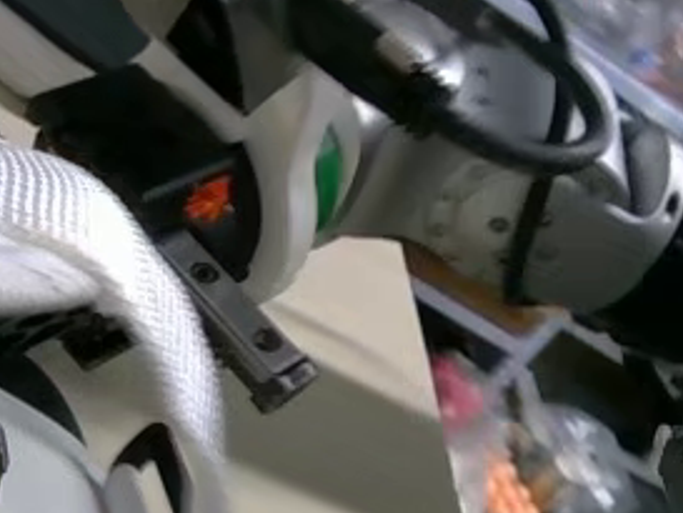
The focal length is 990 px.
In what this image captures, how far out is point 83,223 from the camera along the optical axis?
9.9 cm

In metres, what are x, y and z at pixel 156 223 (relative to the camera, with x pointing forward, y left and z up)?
(0.207, 0.039, 0.007)

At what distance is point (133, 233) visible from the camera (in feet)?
0.342

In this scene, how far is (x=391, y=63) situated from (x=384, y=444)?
183 millimetres

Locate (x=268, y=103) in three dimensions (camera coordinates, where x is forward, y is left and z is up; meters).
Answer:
(0.212, 0.015, 0.032)

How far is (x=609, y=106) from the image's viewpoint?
8.92 inches

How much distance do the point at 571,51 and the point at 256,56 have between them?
9.4cm

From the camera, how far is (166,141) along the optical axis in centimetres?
21.9

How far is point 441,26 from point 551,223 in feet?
0.218

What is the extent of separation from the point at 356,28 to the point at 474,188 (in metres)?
0.095

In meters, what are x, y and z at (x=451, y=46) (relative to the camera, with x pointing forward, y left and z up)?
(0.243, -0.025, 0.049)

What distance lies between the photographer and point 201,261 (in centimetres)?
20.5

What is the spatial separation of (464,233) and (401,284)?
0.535 ft

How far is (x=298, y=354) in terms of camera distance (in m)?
0.194

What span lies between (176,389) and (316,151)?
0.135 meters

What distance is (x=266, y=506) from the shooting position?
0.275 metres

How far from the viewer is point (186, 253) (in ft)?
0.669

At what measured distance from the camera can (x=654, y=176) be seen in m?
0.282
